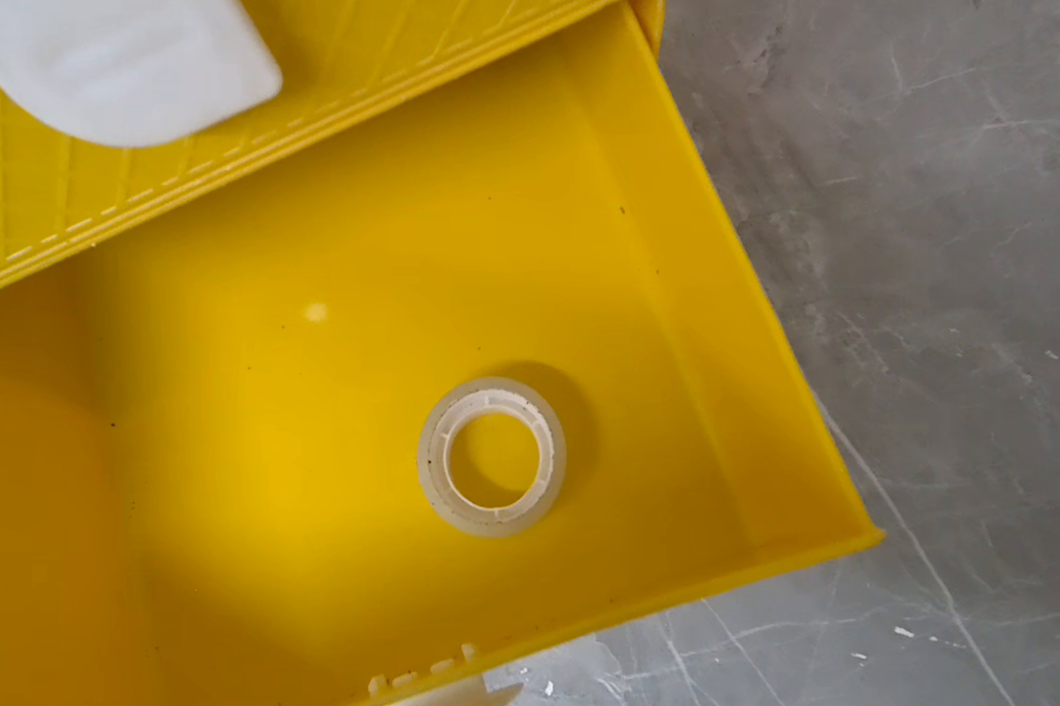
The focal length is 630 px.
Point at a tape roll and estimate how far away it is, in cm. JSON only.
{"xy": [491, 395], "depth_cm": 17.7}
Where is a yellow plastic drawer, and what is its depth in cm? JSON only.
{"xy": [204, 555], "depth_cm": 19.0}
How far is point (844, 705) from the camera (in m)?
0.221
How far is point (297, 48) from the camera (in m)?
0.113
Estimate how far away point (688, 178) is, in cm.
13.5
